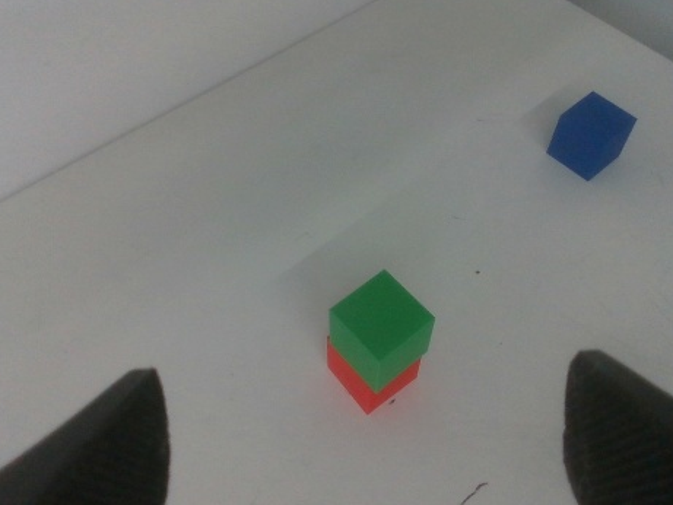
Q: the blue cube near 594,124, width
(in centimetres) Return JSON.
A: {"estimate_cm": 7.0}
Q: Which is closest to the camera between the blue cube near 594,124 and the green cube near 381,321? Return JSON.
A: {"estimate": "green cube"}
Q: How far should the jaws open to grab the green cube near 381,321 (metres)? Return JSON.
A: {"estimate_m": 0.065}
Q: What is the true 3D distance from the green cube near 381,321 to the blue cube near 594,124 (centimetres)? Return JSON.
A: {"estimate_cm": 32.4}
